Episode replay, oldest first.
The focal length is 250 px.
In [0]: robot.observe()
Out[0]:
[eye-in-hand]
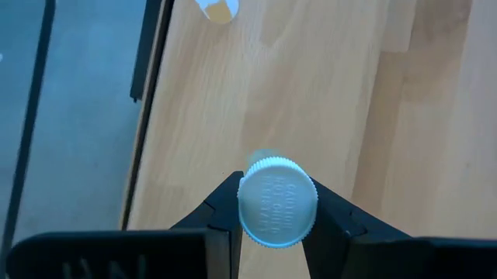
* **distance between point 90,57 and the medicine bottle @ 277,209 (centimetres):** 156
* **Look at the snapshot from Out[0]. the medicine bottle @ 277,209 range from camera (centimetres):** 8
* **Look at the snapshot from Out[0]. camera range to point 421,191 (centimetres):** 24
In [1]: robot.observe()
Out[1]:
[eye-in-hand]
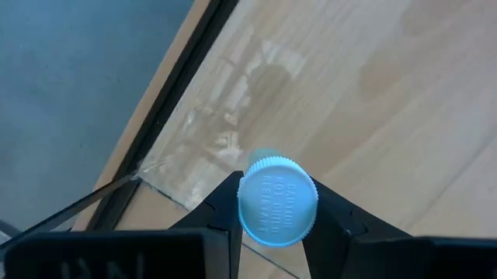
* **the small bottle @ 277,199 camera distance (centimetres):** 8
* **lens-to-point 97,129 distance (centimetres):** 93
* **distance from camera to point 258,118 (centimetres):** 18
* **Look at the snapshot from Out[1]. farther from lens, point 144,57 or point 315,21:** point 144,57
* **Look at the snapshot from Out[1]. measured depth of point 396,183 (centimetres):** 18
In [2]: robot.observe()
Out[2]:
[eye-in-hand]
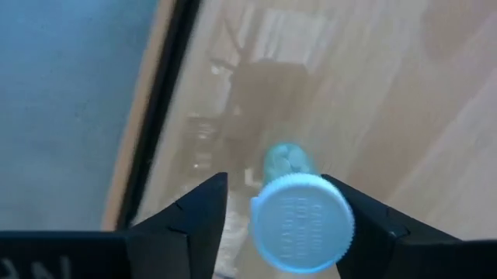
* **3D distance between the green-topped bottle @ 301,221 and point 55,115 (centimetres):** 96
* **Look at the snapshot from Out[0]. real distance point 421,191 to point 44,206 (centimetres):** 167
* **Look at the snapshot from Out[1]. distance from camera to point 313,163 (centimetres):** 18
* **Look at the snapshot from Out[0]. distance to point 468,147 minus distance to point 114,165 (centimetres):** -100
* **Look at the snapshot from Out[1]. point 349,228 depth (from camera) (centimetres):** 6
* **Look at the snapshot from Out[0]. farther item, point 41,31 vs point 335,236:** point 41,31
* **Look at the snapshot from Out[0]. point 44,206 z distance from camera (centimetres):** 131
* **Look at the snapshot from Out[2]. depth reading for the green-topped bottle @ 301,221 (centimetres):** 6
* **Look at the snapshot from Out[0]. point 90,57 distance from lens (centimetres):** 130
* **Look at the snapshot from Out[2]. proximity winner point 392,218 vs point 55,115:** point 392,218
